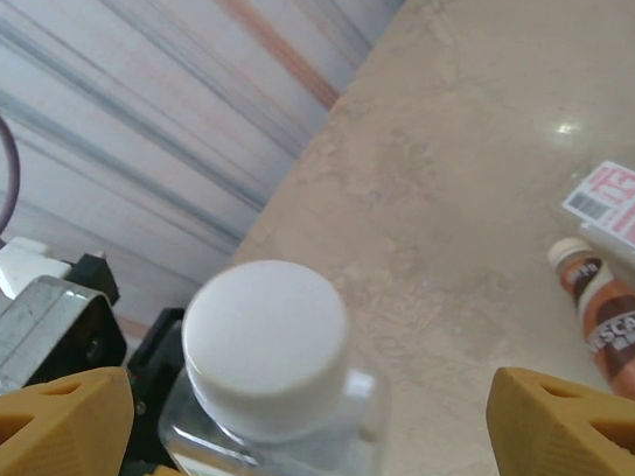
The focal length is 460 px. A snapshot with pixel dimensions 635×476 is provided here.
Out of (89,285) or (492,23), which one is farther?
(492,23)

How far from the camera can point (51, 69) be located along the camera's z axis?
1.884 feet

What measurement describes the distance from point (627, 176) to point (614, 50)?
0.185m

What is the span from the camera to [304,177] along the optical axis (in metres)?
0.708

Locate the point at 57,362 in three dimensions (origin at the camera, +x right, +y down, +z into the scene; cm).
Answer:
(-7.6, 3.6, 13.2)

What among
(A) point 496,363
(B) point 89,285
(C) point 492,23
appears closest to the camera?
(B) point 89,285

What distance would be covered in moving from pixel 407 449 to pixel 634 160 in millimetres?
328

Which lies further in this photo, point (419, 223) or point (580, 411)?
point (419, 223)

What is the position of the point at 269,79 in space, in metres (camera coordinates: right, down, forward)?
(-0.079, -0.257, 0.736)

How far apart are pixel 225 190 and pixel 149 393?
2.026 feet

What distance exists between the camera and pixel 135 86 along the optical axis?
636 millimetres

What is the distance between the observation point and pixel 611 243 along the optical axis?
35.2cm

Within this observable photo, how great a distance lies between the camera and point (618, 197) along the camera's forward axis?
0.356 m

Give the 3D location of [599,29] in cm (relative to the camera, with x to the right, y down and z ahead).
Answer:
(29.9, -22.1, 48.4)

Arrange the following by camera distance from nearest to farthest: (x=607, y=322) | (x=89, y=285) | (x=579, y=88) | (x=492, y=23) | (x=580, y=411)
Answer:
1. (x=580, y=411)
2. (x=89, y=285)
3. (x=607, y=322)
4. (x=579, y=88)
5. (x=492, y=23)

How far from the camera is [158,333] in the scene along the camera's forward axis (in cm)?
20.2

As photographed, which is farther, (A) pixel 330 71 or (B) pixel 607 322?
(A) pixel 330 71

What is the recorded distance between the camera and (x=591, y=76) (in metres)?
0.467

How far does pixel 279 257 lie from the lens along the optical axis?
664mm

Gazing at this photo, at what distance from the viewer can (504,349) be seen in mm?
409

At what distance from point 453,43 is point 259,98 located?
0.307 metres

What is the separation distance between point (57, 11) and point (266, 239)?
40.6cm

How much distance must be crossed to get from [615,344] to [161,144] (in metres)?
0.613
